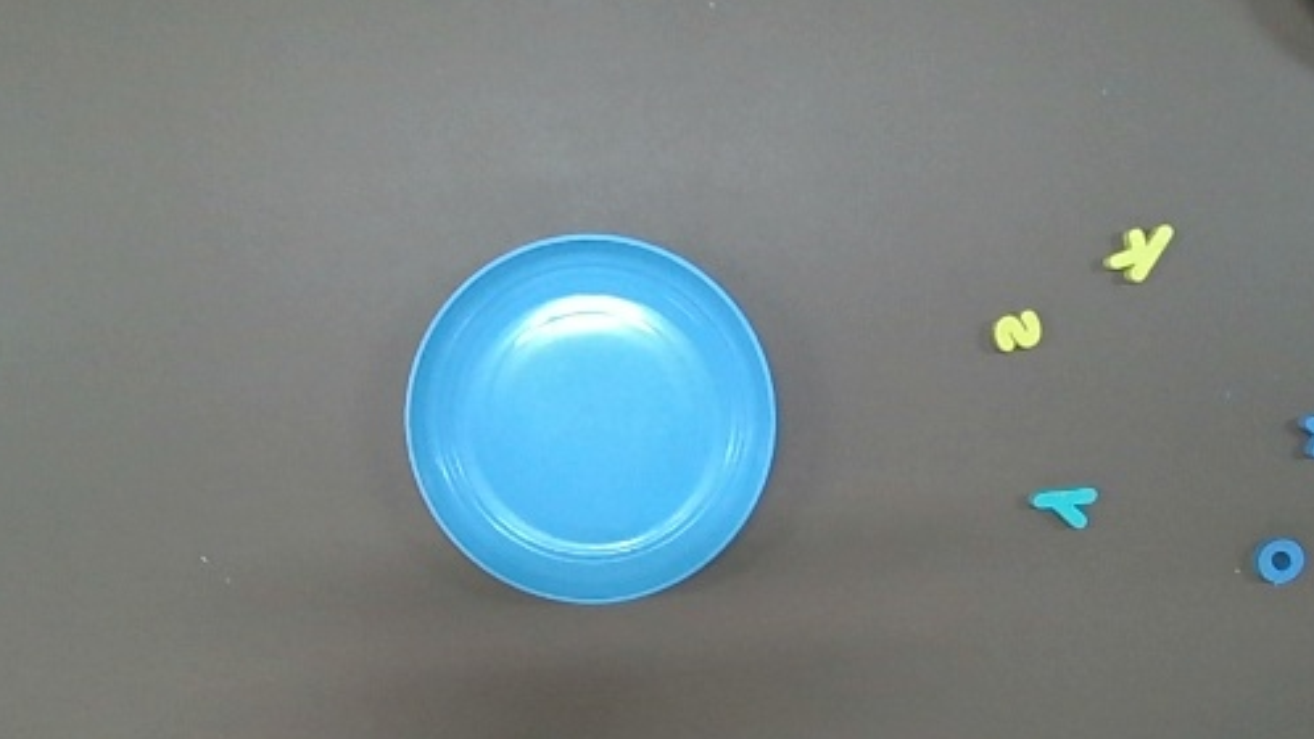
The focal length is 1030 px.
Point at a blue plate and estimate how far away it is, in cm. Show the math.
Location: (592, 420)
Opposite edges: (405, 419), (777, 419)
Apparent size = 777 - 405 = 372 px
Physical size ~ 19.8 cm
Distance = focal length * physical size / apparent size = 1030 * 19.8 / 372 = 54.8 cm
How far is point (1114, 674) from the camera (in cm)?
57.8
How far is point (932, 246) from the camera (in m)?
0.55
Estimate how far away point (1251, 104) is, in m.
0.54
